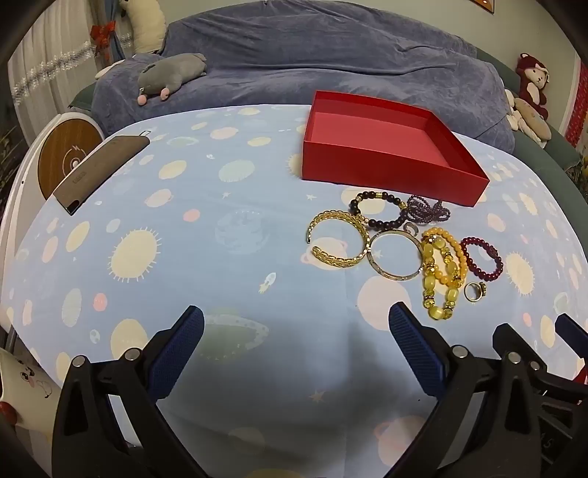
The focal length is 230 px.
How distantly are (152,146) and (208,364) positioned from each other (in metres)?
0.392

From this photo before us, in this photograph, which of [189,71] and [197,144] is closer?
[197,144]

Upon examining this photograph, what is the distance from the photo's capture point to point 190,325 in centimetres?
9.1

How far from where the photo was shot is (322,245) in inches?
7.83

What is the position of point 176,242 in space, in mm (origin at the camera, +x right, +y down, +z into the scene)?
(-115, 4, 200)

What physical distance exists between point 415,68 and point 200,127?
1.222m

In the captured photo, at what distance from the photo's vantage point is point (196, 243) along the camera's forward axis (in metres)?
0.200

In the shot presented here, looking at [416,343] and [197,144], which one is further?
[197,144]

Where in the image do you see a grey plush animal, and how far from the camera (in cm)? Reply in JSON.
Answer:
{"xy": [169, 75], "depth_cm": 71.7}

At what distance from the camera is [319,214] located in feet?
0.718

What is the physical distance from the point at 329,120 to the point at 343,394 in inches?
15.99

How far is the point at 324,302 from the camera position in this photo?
16.6 centimetres

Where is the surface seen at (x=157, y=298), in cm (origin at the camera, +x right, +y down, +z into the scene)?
(-11.7, 5.1, 16.4)

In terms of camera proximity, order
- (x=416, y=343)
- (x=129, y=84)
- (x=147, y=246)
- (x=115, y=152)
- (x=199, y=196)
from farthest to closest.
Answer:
1. (x=129, y=84)
2. (x=115, y=152)
3. (x=199, y=196)
4. (x=147, y=246)
5. (x=416, y=343)

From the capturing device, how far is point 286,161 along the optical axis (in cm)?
28.3

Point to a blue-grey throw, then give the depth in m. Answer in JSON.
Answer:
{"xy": [331, 55], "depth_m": 0.899}

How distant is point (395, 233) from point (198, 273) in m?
0.189

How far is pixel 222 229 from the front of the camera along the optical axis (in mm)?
210

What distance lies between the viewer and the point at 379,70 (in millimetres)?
904
